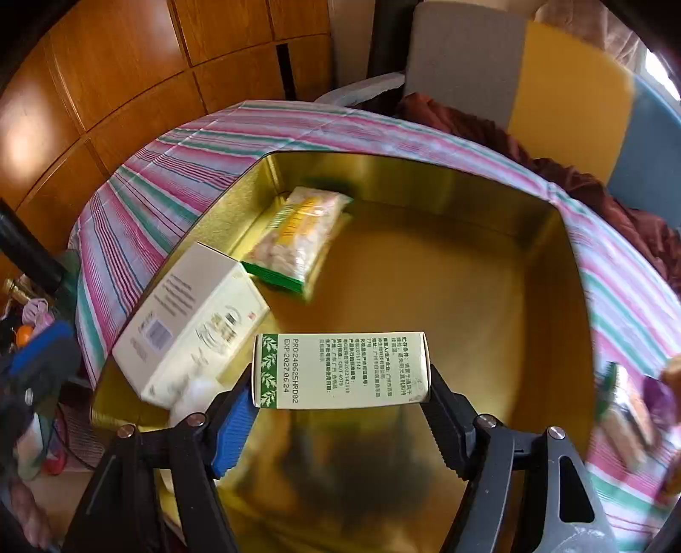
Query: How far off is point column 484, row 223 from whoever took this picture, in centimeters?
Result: Approximately 20.0 centimeters.
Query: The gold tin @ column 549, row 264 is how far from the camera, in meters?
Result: Approximately 0.159 meters.
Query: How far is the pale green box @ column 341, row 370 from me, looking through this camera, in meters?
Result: Approximately 0.097 meters.
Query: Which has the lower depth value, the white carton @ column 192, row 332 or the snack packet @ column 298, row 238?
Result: The white carton.
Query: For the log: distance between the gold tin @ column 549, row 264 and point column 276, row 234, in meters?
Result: Approximately 0.219 meters.
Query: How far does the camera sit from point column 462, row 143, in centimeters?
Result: Approximately 29.6 centimeters.
